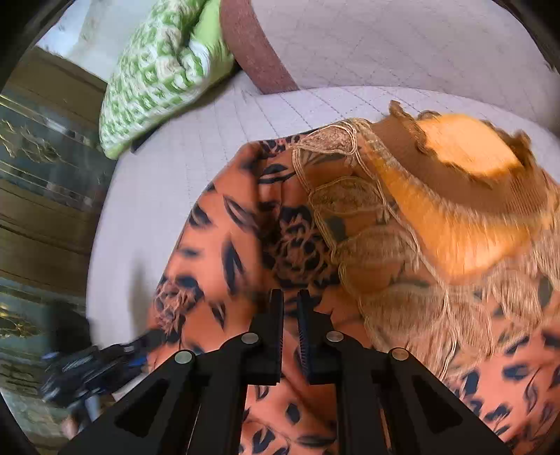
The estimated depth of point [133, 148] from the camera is 39 cm.
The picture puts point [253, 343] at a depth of 7 cm.
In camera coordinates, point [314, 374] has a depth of 6 cm.
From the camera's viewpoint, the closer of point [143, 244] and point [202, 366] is point [202, 366].
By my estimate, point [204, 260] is 13 cm from the camera.
